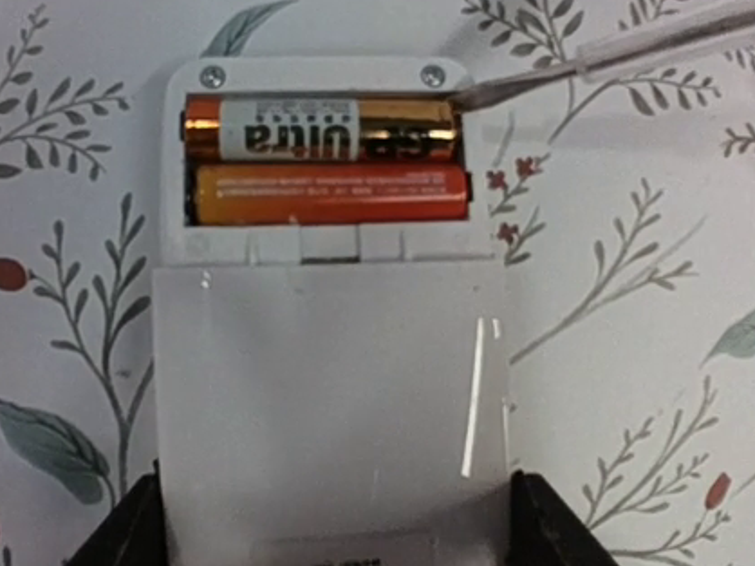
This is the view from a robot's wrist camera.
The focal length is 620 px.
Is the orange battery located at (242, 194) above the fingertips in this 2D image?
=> yes
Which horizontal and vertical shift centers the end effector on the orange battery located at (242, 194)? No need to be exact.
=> left 15 mm and up 48 mm
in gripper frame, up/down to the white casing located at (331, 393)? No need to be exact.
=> up 24 mm
